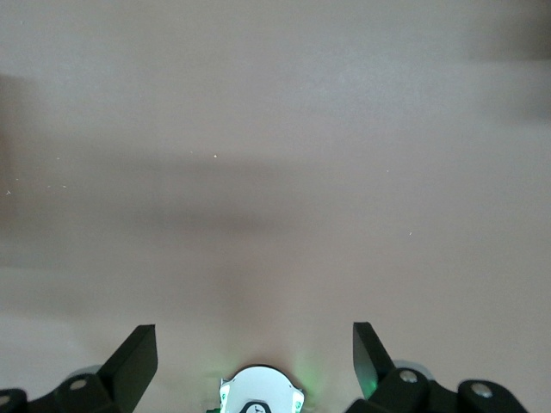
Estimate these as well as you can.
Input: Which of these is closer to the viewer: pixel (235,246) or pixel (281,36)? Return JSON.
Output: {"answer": "pixel (281,36)"}
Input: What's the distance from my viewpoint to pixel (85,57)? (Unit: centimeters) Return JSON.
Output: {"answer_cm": 58.5}
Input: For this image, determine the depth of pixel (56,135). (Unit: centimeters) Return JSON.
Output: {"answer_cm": 62.8}
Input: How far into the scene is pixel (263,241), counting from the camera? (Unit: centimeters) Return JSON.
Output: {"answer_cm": 65.3}
